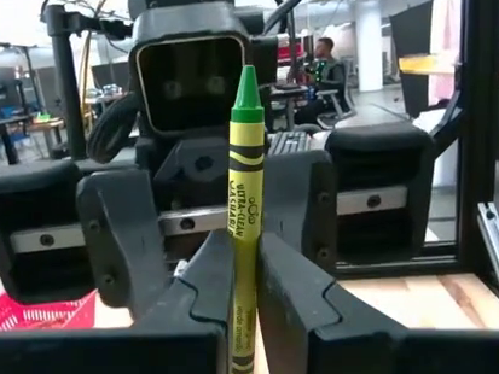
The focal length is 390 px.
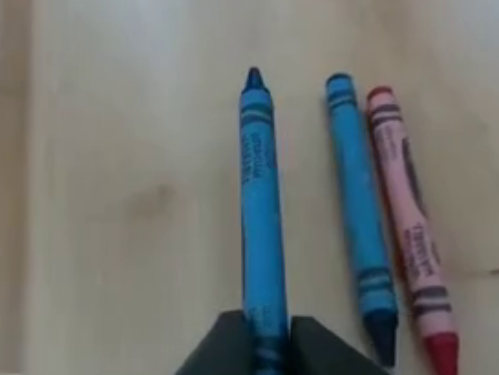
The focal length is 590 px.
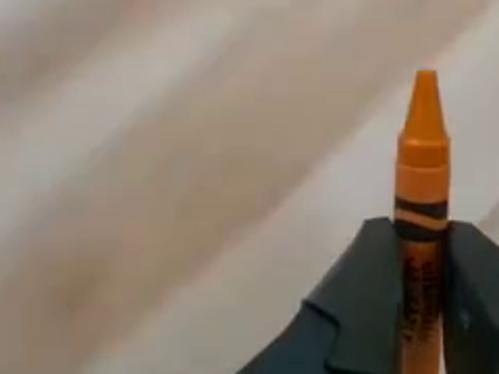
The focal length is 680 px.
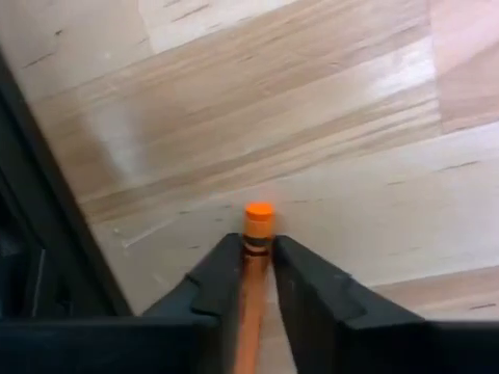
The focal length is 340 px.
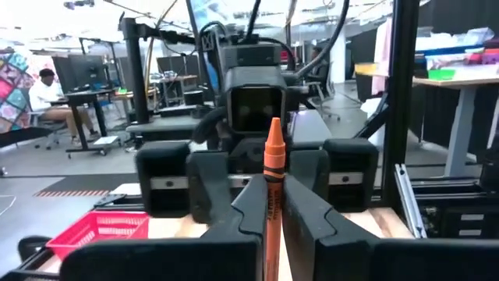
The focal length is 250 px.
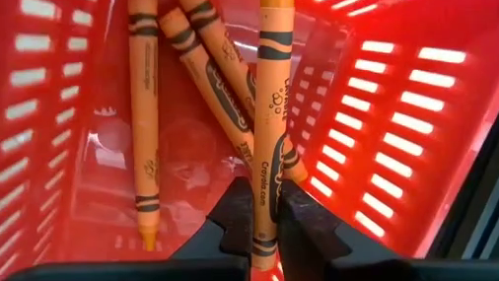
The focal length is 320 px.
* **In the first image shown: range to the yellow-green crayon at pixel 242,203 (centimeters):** 9.5
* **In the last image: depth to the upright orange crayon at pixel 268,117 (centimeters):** 8.5
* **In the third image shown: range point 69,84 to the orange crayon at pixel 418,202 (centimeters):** 12.4
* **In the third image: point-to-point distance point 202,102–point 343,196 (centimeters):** 4.7
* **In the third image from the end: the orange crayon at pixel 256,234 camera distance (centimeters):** 10.3
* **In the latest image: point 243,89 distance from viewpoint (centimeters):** 11.0
